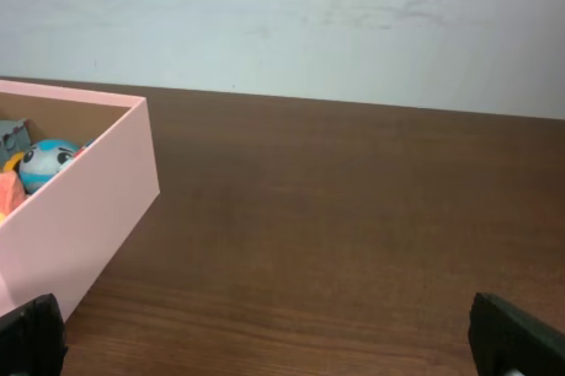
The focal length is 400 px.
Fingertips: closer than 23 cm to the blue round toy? no
